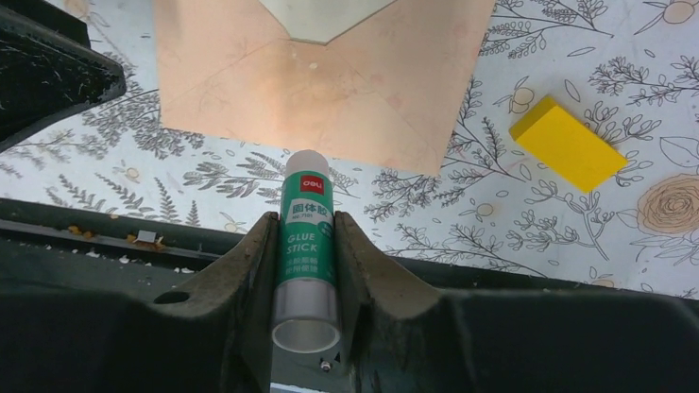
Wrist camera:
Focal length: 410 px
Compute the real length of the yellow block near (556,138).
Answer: Roughly 5.2 centimeters at its longest.
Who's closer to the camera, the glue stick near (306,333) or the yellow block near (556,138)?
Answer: the glue stick
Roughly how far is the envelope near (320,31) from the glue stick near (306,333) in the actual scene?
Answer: 14.2 centimeters
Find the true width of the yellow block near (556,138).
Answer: My estimate is 2.4 centimeters.
